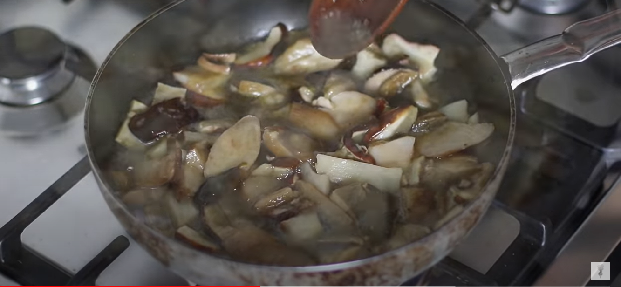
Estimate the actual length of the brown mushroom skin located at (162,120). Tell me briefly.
Probably 4.6 cm.
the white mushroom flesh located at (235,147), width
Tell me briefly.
2.8 cm
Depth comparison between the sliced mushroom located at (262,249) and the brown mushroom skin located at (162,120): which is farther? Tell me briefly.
the brown mushroom skin
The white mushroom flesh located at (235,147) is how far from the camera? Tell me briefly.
About 68.1 cm.
